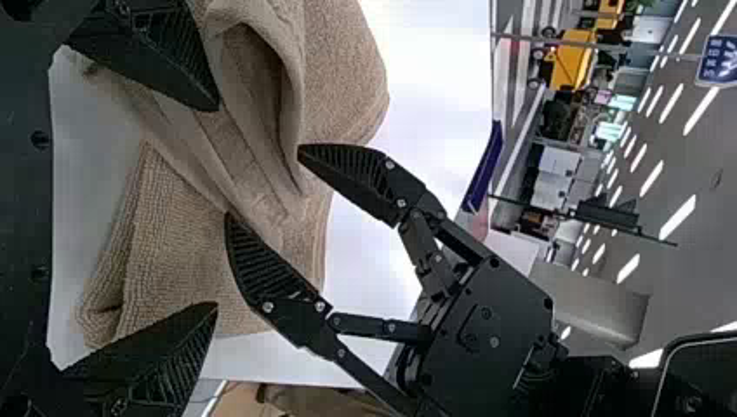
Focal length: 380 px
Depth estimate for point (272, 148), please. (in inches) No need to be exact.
9 in

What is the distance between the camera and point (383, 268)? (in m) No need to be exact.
0.52 m

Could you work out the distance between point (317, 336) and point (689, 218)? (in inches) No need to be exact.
252 in

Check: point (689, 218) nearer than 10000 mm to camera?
Yes

